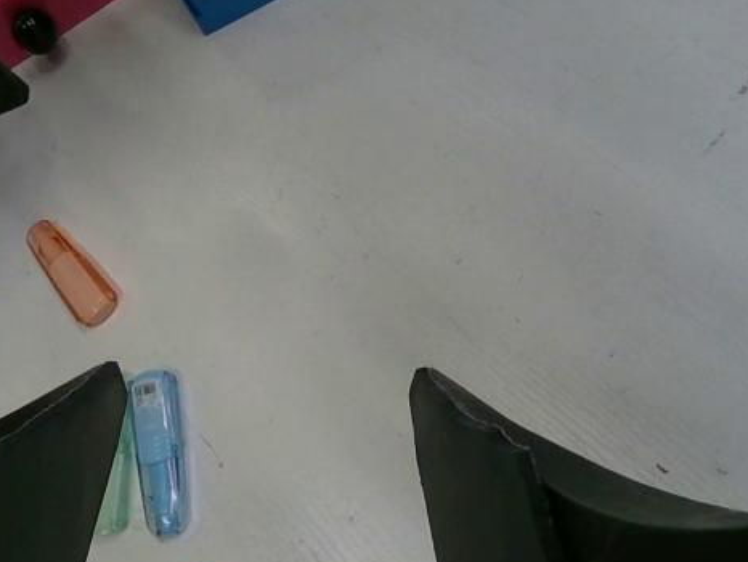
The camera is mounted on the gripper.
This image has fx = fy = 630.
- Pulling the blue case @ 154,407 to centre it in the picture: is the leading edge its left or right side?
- right
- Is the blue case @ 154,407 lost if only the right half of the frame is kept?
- yes
